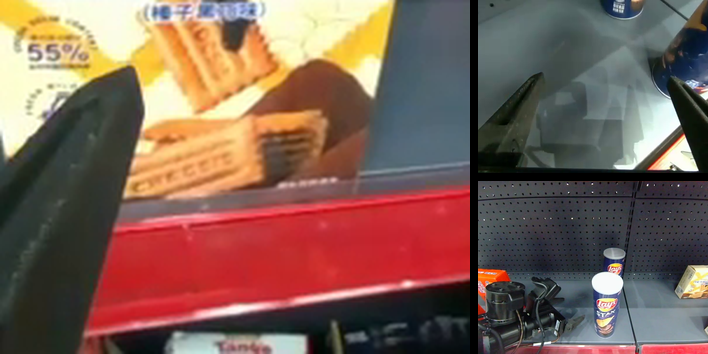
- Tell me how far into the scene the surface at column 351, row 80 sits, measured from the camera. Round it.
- The camera is separated from the surface at column 351, row 80 by 25 cm.
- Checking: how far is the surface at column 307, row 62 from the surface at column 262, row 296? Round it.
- As the crow flies, the surface at column 307, row 62 to the surface at column 262, row 296 is 10 cm.
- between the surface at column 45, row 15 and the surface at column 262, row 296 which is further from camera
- Comparing the surface at column 262, row 296 and the surface at column 45, row 15, the more distant object is the surface at column 262, row 296.
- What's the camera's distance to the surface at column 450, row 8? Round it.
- The distance between the lens and the surface at column 450, row 8 is 38 cm.
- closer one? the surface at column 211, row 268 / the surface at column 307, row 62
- When the surface at column 211, row 268 and the surface at column 307, row 62 are compared by distance to the camera, the closer is the surface at column 307, row 62.
